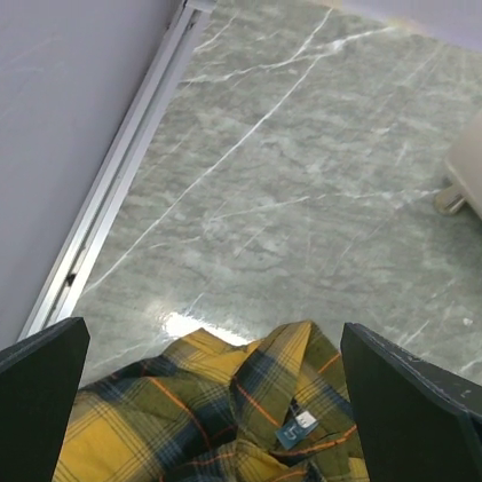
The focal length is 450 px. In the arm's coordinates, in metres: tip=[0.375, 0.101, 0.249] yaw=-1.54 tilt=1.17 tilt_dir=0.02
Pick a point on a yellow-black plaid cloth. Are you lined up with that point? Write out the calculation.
Yellow-black plaid cloth: at (175, 460)
Spot straight below the gripper: (219, 374)
Gap right in the picture ≈ -0.029 m
Gap up in the picture ≈ -0.059 m
Picture right, in the arm's axes = (cos(yaw), sin(yaw)) = (cos(-1.54), sin(-1.54)) = (0.031, -1.000)
Picture up, in the arm's axes = (-sin(yaw), cos(yaw)) = (1.000, 0.031)
Move = gap right × picture right + gap up × picture up = -0.029 × (0.031, -1.000) + (-0.059) × (1.000, 0.031) = (-0.060, 0.027) m
New position = tip + move = (0.375, 0.101) + (-0.060, 0.027) = (0.315, 0.128) m
Distance to move = √((-0.060)² + 0.027²) = 0.066 m
Lined up (within 0.02 m)? 0.066 ≥ 0.02, so no
